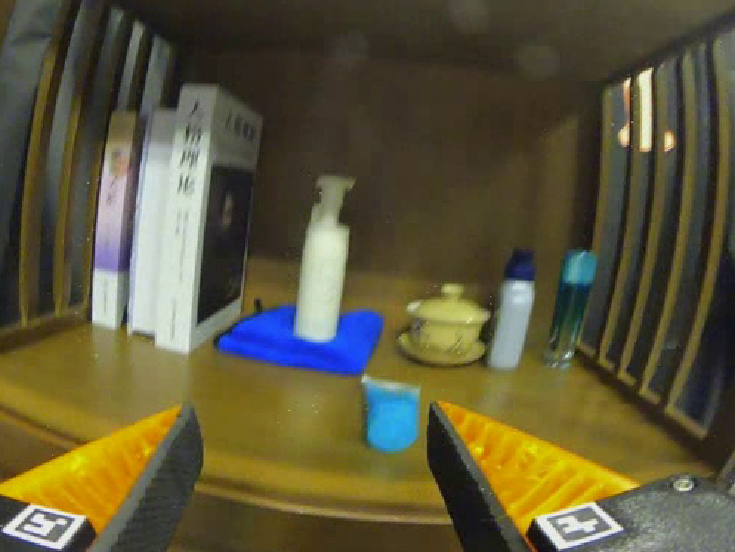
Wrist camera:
Next, the distance between the blue cloth located at 295,351 and the white pump bottle located at 324,262.
~3.9 inches
Next, the distance between the spot at pixel 201,270 and the lidded tea bowl located at 447,326.
~9.1 inches
Next, the distance between the small blue cup located at 391,415 and the teal bottle located at 571,290.
~10.6 inches
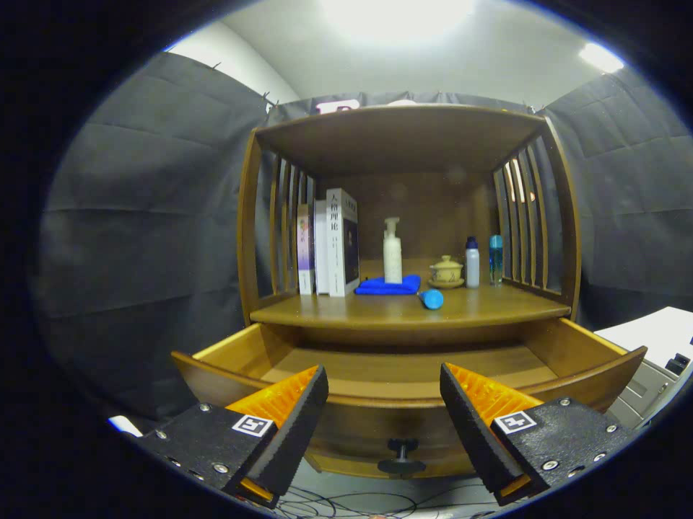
Next, the distance between the saucer located at 447,285 and the folded blue cloth located at 388,286.
~5.4 inches
Next, the distance between the countertop located at 410,308 and the spot at pixel 458,396.
~11.1 inches
Next, the distance between the spot at pixel 188,253 and the white pump bottle located at 392,251.
~32.3 inches
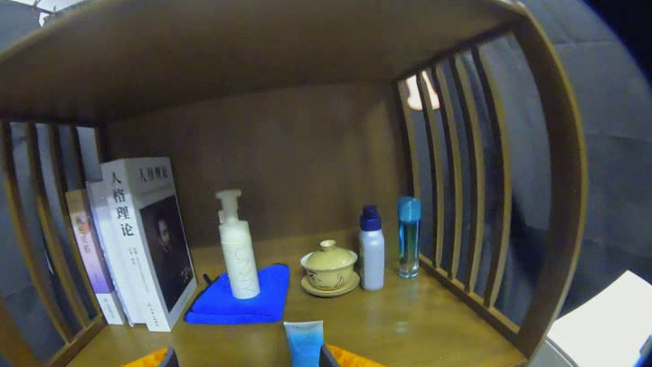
Next, the distance between the countertop located at 427,334 and the blue cloth located at 242,312.
~9.4 inches
Next, the distance between the spot at pixel 57,292 and the spot at pixel 443,71.
~23.2 inches
Next, the distance between the spot at pixel 221,26 and the spot at pixel 290,32.
~2.7 inches
